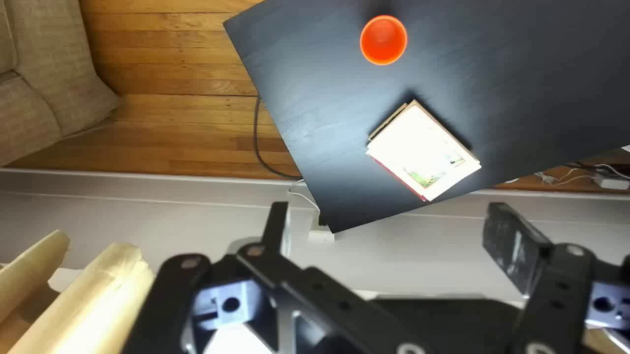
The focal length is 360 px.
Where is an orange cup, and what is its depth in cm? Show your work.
Location: (384, 33)
Endpoints: (360, 40), (407, 40)
Apparent span = 407 − 360 = 47 px
Physical span ≈ 8.2 cm
Distance from the camera = focal length × physical span / apparent span = 360 × 8.2 / 47 = 62.8 cm
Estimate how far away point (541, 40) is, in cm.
66.7
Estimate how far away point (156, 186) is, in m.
1.40
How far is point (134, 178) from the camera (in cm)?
145.3
